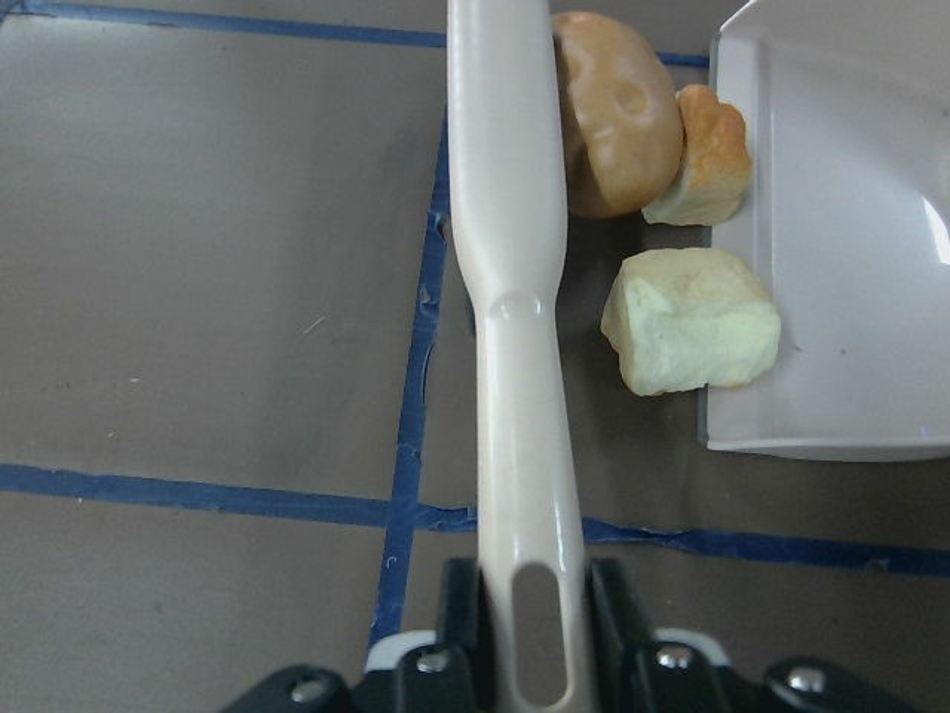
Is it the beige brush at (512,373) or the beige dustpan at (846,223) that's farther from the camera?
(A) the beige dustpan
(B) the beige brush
A
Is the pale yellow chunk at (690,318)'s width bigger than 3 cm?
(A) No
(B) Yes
B
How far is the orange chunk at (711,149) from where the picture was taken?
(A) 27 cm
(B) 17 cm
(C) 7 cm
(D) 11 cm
A
